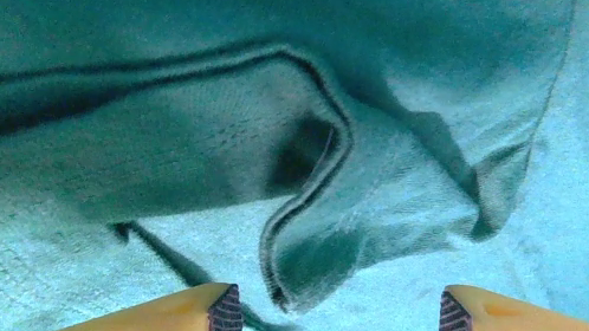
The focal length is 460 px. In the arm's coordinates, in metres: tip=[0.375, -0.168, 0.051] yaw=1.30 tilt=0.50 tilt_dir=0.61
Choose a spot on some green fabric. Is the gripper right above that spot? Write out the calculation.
Green fabric: pixel (371, 82)
Where the gripper would land: (321, 269)
Offset right in the image: about 0.020 m
Offset up in the image: about 0.029 m
Image right, in the arm's axes = (cos(yaw), sin(yaw)) = (cos(1.30), sin(1.30)) = (0.267, 0.964)
Image up, in the arm's axes = (-sin(yaw), cos(yaw)) = (-0.964, 0.267)
Move = offset right * image right + offset up * image up = 0.020 * (0.267, 0.964) + 0.029 * (-0.964, 0.267) = (-0.023, 0.027) m
Target = tip + move = (0.375, -0.168) + (-0.023, 0.027) = (0.352, -0.141) m
Distance to move = sqrt((-0.023)^2 + 0.027^2) = 0.035 m
Lined up (within 0.02 m)? 0.035 >= 0.02, so no
